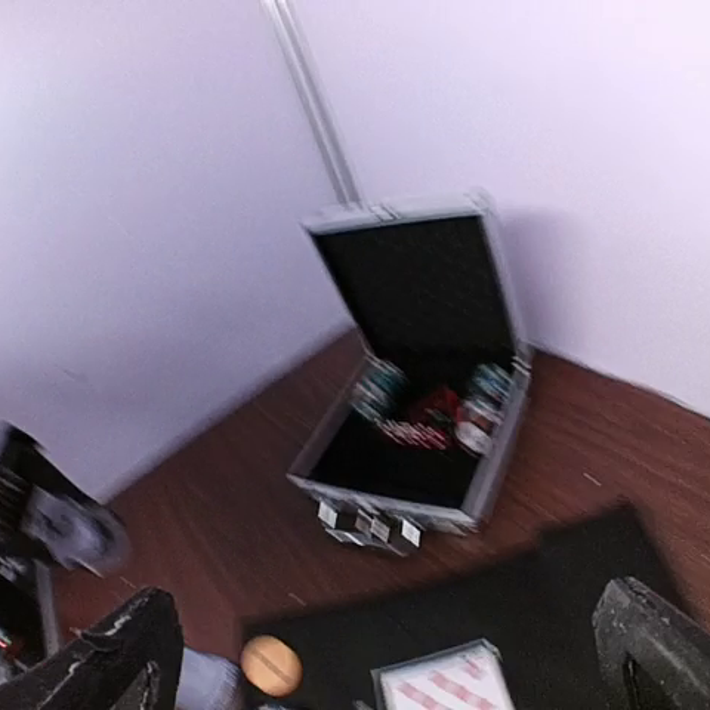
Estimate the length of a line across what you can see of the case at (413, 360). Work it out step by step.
Physical size ≈ 33.7 cm
Opposite edges: (402, 552), (423, 201)
Size in pixels = √((423 − 402)² + (552 − 201)²) = 352 px
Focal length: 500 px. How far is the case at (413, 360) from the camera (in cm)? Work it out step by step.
Depth = focal length × physical size ÷ size in pixels = 500 × 33.7 ÷ 352 = 47.9 cm
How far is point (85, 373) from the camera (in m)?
0.656
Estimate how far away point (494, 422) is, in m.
0.511
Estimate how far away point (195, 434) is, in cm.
77.9
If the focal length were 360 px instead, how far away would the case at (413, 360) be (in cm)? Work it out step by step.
Depth = focal length × physical size ÷ size in pixels = 360 × 33.7 ÷ 352 = 34.5 cm
